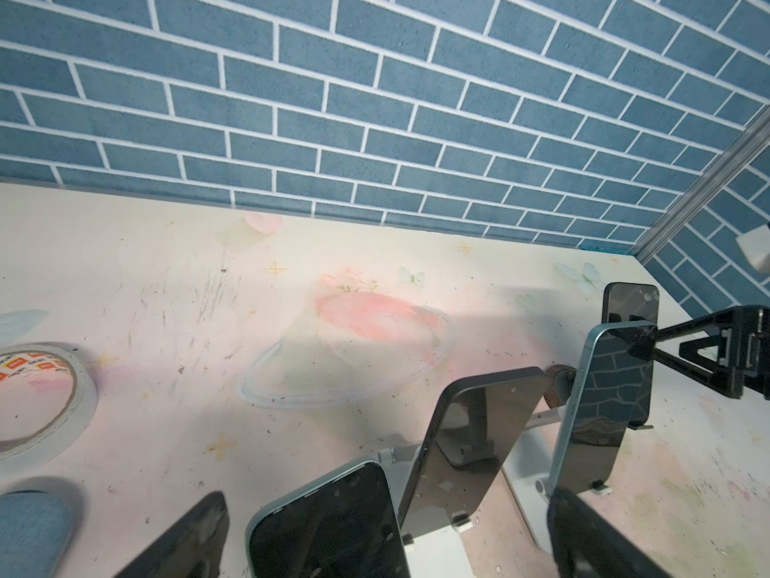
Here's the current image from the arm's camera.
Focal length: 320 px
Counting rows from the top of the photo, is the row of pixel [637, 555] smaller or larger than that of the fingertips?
Larger.

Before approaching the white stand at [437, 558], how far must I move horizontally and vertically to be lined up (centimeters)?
Right by 4.5 centimeters, down by 19.6 centimeters.

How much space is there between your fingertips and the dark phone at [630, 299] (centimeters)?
Approx. 36.5 centimeters.

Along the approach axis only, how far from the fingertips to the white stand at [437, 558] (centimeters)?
Approx. 9.2 centimeters.

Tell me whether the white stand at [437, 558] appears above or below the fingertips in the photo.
Below.

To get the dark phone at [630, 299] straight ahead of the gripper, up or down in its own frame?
Down.

